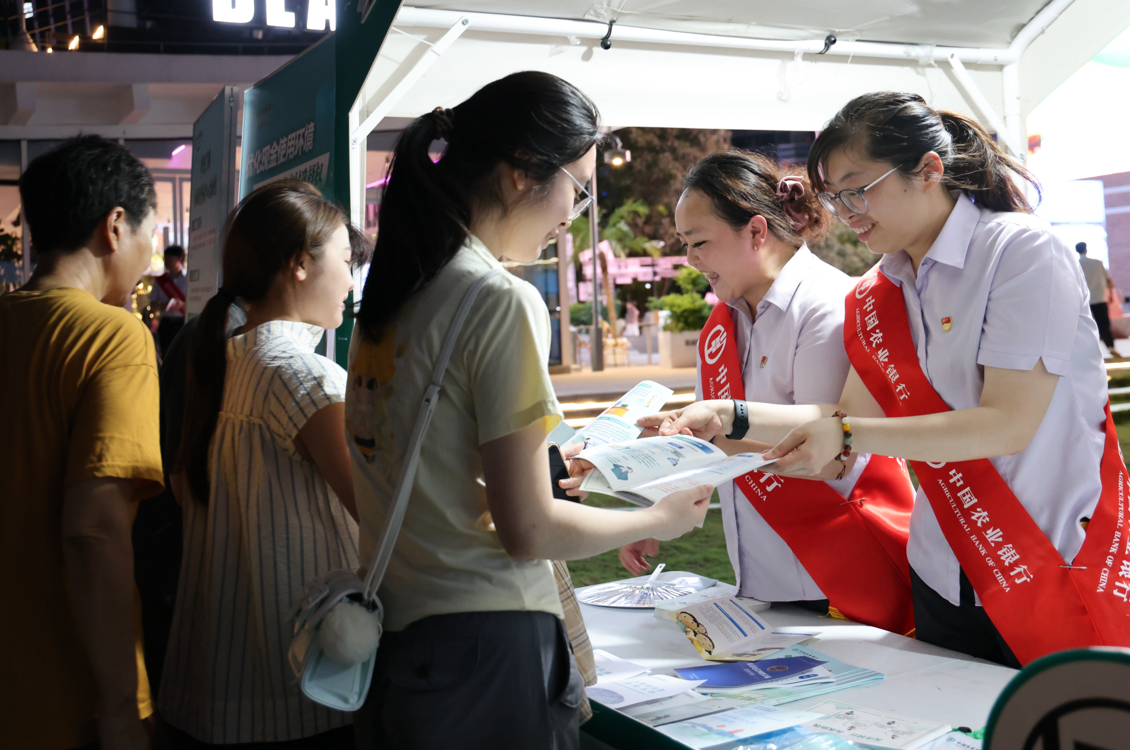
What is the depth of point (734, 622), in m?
1.563
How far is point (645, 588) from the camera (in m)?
1.995
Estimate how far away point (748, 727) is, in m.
1.190
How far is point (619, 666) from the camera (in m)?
1.505
